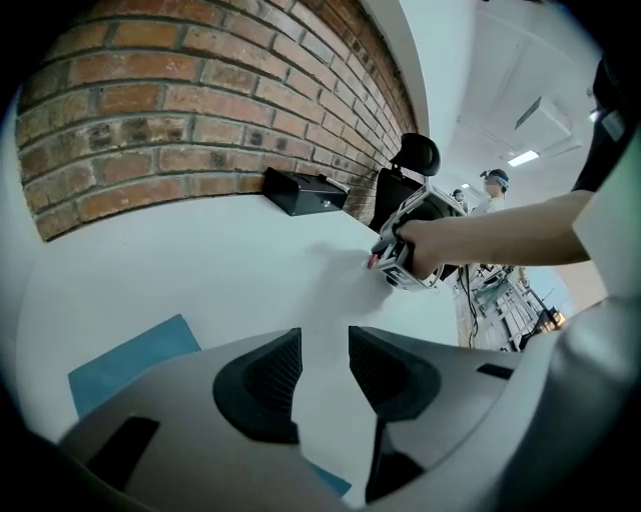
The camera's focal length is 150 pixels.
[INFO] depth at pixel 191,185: 24.9 cm
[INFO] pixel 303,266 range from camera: 24.2 cm
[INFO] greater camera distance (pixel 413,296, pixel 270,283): pixel 413,296
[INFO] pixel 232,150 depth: 27.3 cm
